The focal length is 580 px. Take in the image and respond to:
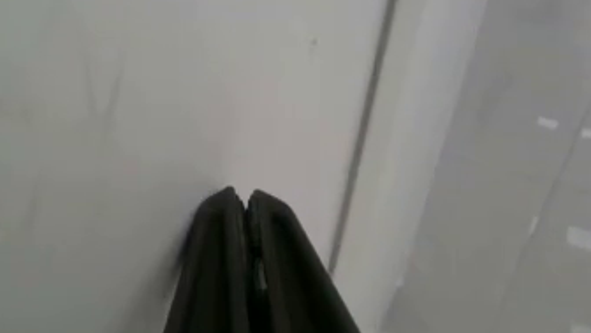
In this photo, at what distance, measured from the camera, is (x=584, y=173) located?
872mm

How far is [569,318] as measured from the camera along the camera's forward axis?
100.3cm

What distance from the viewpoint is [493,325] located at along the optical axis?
103.1 centimetres

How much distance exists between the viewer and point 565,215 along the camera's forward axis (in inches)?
36.21

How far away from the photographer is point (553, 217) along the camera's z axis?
924mm
